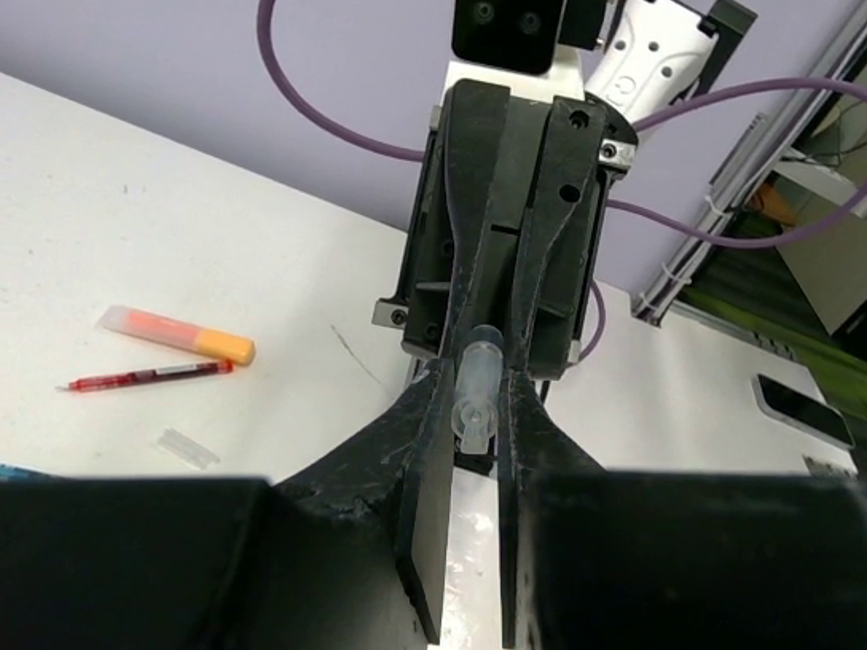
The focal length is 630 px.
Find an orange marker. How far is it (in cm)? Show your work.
Position in the image: (209, 343)
Opposite edges: (104, 315), (253, 354)
Size in pixels = sqrt((253 - 104)**2 + (354 - 315)**2) = 154 px
Real size ~ 12.5 cm
Depth = focal length * real size / size in pixels = 630 * 12.5 / 154 = 51.1 cm
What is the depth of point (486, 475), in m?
0.55
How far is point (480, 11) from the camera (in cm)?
23.7
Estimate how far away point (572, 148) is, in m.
0.22
